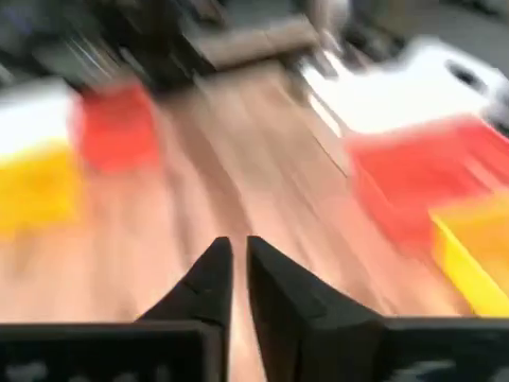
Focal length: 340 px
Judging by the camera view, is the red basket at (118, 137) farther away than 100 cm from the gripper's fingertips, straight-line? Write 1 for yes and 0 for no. 0
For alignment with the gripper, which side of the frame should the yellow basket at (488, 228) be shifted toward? left
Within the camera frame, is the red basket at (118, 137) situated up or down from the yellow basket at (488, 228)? up
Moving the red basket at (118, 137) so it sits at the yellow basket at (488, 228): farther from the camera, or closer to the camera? closer
